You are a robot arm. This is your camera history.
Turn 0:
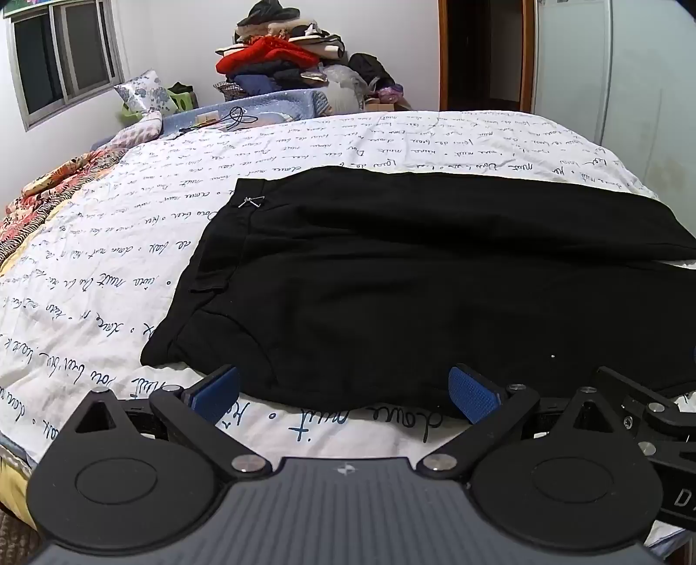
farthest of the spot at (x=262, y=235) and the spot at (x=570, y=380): The spot at (x=262, y=235).
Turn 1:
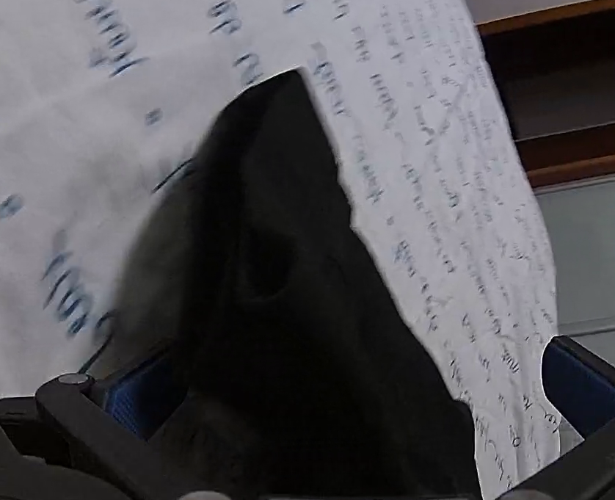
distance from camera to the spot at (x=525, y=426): 57.6 centimetres.
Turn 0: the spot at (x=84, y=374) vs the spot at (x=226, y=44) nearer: The spot at (x=84, y=374).
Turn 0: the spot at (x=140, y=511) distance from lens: 4.2 centimetres.
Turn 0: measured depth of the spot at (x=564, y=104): 100.1 centimetres.
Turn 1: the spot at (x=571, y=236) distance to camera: 153.8 centimetres.
